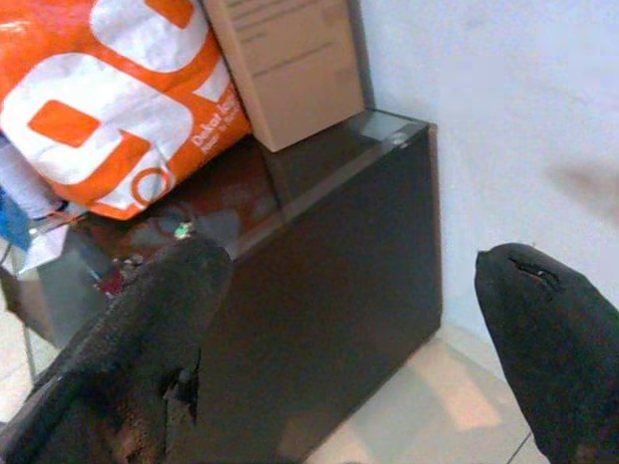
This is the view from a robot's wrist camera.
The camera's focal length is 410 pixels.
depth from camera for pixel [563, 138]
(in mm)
Close to 441 millimeters.
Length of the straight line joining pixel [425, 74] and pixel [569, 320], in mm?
Looks like 533 millimeters.
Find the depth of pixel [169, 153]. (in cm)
Roughly 54.6 centimeters from the viewpoint.
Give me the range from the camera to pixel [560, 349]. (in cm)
7.0 centimeters from the camera.
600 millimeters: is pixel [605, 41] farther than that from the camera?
No
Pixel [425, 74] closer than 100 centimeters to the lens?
Yes
